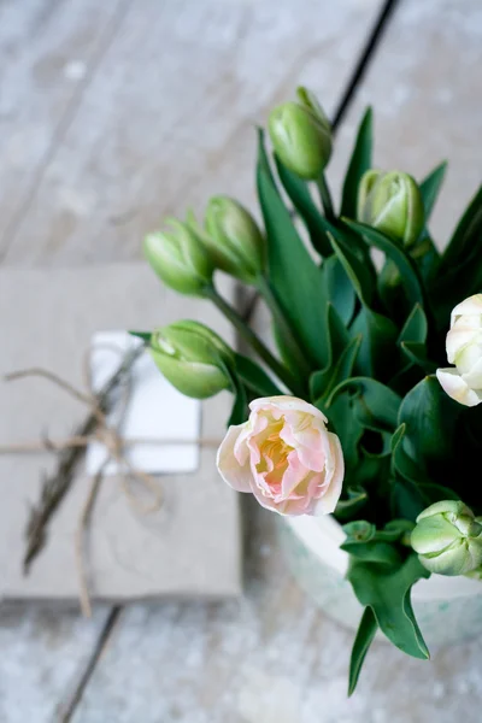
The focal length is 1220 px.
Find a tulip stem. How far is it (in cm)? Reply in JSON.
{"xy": [253, 341], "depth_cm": 65.3}
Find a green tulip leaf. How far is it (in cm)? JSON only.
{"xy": [291, 265], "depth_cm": 65.8}
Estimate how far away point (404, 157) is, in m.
0.960
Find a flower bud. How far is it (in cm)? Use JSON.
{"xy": [301, 135], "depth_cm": 59.3}
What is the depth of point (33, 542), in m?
0.815
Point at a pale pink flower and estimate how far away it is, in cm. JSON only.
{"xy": [284, 457], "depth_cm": 51.3}
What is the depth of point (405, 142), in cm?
96.6
